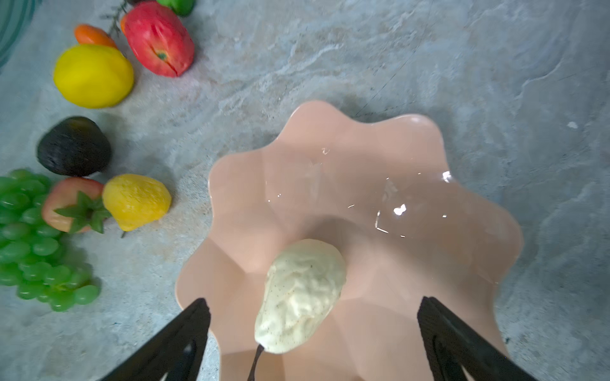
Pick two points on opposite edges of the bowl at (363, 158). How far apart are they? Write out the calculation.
Real size ≈ 24.2 cm
Opposite edges: (204, 240), (523, 240)
Size in the image = 523 − 204 = 319 px
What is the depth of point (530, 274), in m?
0.198
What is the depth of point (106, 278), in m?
0.250
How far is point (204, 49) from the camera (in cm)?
30.3
